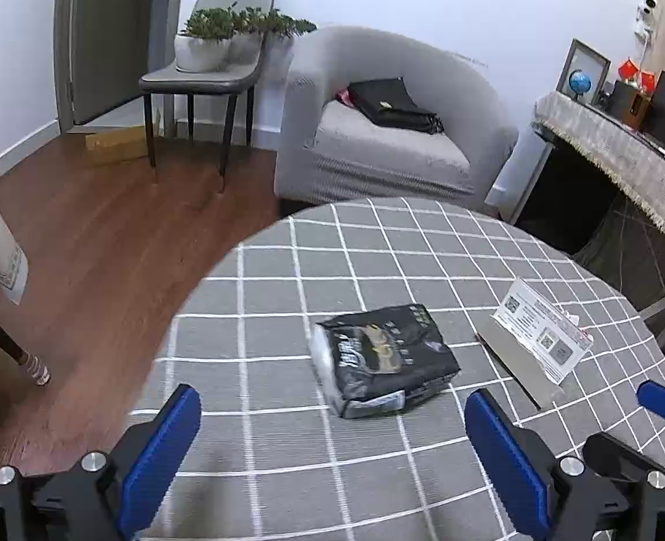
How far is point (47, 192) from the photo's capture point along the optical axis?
113.4cm

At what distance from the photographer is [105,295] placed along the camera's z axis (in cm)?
82.1

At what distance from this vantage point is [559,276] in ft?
1.079

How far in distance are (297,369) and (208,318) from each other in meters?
0.063

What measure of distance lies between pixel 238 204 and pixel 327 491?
1.196m

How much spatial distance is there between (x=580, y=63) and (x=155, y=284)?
1.952 meters

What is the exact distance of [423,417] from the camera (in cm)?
18.1

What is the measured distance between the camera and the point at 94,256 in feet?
3.010

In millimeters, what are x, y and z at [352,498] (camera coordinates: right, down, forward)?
(10, 106, 141)

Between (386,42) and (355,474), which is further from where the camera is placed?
(386,42)

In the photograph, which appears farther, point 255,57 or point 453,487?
point 255,57

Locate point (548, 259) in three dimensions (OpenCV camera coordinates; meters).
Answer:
(0.247, -0.017, 0.350)

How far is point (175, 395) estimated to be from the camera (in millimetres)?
101

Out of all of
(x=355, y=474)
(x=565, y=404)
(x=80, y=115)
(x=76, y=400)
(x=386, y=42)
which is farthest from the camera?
(x=80, y=115)

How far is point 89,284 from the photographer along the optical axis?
0.835m

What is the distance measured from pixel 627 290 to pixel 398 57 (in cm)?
138.5

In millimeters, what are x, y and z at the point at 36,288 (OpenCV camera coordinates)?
(-879, 36, 774)

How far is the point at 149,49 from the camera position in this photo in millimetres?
2092

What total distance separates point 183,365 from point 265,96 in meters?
1.588

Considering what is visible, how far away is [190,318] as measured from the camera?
0.201 meters

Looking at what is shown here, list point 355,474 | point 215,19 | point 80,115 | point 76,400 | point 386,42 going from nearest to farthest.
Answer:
1. point 355,474
2. point 76,400
3. point 215,19
4. point 386,42
5. point 80,115

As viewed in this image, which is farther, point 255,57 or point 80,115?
point 80,115

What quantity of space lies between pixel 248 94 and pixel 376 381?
1521mm
